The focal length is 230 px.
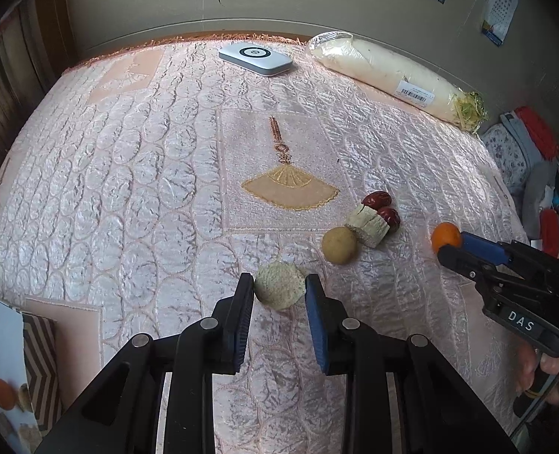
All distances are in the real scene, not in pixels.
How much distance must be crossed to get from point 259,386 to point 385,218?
139 millimetres

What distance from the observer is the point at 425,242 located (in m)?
0.178

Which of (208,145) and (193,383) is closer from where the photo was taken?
(193,383)

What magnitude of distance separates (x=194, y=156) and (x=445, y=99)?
13.86 inches

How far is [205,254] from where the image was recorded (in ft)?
0.471

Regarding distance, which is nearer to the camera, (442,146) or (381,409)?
(381,409)

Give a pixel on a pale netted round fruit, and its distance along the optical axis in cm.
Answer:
(280, 291), 11.6 cm

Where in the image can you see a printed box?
[16,378]

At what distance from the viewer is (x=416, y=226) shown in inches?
7.24

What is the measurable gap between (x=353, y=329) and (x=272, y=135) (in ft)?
0.579

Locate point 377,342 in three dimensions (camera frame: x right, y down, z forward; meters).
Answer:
(0.034, 0.040, 0.067)

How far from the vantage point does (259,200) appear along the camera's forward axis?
168mm

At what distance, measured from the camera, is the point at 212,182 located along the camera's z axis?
0.168m

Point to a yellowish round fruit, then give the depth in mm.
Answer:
(339,244), 141 mm

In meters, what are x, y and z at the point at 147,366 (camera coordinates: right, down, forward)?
(-0.042, 0.045, 0.054)

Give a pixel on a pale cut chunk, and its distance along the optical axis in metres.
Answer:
(367, 226), 0.143 metres

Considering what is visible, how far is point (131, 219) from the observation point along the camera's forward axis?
143 mm

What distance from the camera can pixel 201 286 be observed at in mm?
135

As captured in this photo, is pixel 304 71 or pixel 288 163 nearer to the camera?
pixel 288 163

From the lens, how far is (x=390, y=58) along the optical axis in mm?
225

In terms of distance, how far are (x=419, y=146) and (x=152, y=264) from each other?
0.308m
